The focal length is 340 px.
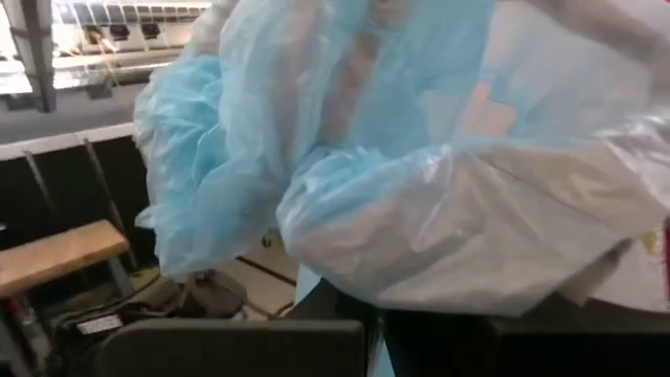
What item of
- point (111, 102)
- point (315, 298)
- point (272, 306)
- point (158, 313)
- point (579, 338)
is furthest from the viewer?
point (111, 102)

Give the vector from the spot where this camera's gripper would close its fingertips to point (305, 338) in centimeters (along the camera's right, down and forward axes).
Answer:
(-1.4, -0.3, -7.4)

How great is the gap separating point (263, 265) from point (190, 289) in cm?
358.3

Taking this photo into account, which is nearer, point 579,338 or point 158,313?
point 579,338

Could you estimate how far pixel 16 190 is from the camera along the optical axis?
3366mm

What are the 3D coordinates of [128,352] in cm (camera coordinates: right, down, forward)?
(-2.2, 1.7, 3.6)

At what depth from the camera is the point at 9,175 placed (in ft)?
11.007

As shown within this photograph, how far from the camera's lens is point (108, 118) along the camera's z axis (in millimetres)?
4038

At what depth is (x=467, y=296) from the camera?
0.193 ft

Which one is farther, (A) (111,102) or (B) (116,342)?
(A) (111,102)

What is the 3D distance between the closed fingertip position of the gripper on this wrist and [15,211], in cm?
454.4

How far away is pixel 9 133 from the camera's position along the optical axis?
3.426m

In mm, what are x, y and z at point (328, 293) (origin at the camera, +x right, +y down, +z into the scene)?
(-2, 20, 67)

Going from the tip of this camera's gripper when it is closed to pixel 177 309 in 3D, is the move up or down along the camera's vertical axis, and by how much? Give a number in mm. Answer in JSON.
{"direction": "down", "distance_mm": 135}

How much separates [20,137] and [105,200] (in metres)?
0.985

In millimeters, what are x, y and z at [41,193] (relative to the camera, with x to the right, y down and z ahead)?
(-3079, 18, 3492)

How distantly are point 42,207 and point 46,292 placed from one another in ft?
5.715

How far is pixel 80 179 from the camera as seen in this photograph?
12.228 feet

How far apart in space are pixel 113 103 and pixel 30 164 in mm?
1115

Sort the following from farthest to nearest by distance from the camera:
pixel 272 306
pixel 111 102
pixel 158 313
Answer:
pixel 111 102 > pixel 272 306 > pixel 158 313

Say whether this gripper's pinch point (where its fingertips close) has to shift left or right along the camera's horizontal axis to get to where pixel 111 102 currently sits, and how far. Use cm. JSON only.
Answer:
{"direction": "left", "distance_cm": 274.8}

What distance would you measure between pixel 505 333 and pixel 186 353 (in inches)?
1.33

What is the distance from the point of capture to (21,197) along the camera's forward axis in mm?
3380

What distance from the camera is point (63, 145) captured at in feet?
12.146

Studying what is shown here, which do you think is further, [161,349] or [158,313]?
[158,313]

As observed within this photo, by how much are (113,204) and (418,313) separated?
4.671 metres

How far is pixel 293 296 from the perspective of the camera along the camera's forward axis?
312.7cm
